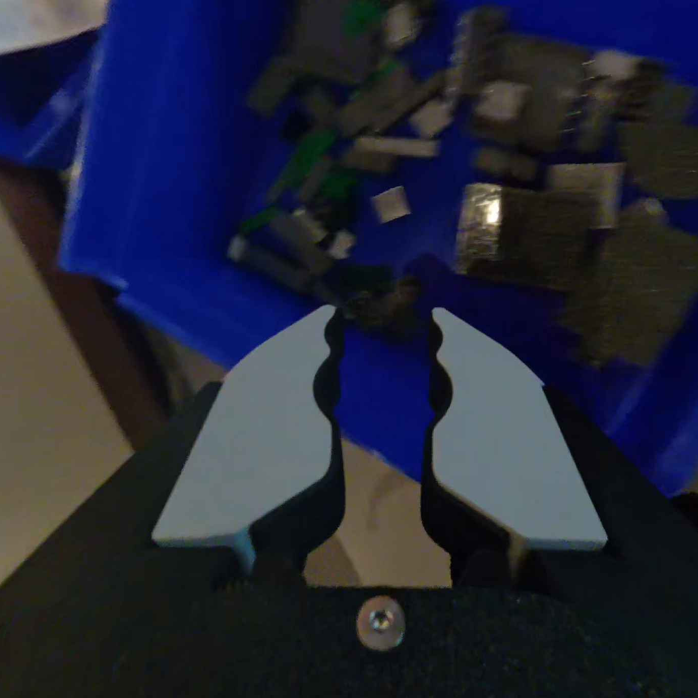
If you stretched a string from the blue bin at (x=196, y=149) straight to the spot at (x=509, y=202), how long would it be?
A) 95 mm
B) 168 mm
C) 298 mm
D) 526 mm
B)
Where along the depth axis is the spot at (x=188, y=53), counting from the camera?
A) 850 mm
B) 410 mm
C) 1762 mm
D) 198 mm
D)
Checking: how far is the blue bin at (x=196, y=149) from my camera right now?
A) 67 mm
B) 225 mm
C) 123 mm
D) 37 mm
B)
How far into the scene is the spot at (x=518, y=455), counting from the camera?
A) 74 mm
B) 51 mm
A)
